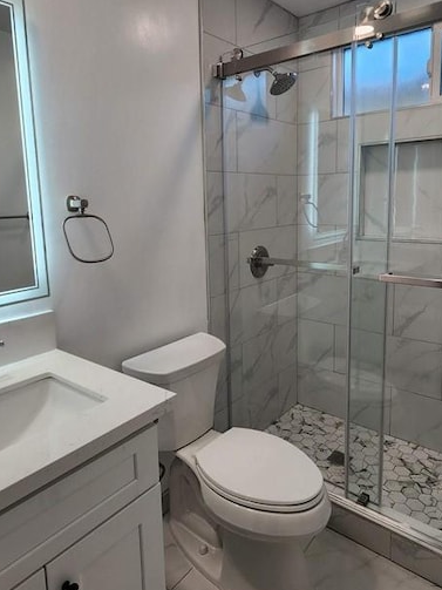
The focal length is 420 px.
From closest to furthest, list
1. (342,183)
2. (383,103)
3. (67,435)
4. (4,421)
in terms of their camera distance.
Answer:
(67,435) < (4,421) < (383,103) < (342,183)

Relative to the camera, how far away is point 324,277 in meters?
2.12

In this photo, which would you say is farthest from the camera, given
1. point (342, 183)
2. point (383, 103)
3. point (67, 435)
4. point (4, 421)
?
point (342, 183)

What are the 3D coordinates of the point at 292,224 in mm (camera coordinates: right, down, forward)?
(393, -397, 2242)

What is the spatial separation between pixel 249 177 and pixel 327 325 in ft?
2.99

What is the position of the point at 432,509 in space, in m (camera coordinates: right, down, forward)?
(0.89, 0.89, 1.86)

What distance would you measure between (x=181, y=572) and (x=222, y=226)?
1.43 meters

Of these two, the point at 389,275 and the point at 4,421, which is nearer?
the point at 4,421

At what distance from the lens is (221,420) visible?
2248 millimetres

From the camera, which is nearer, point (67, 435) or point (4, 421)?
point (67, 435)

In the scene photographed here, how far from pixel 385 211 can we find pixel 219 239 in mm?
812

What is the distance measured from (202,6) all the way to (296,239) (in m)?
1.21

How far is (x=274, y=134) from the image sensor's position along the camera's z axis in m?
2.13

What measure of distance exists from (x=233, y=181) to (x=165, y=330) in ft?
2.63

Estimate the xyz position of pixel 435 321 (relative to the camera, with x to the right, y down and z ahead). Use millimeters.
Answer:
(1119, 126, 2176)

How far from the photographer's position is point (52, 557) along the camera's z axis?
0.91 m

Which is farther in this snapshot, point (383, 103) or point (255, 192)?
point (255, 192)

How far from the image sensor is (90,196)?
57.4 inches

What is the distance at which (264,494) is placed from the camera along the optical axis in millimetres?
1401

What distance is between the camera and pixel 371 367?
202 centimetres

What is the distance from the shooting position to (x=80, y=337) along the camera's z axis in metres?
1.53

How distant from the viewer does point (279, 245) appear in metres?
2.24

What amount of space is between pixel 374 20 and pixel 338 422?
193 centimetres
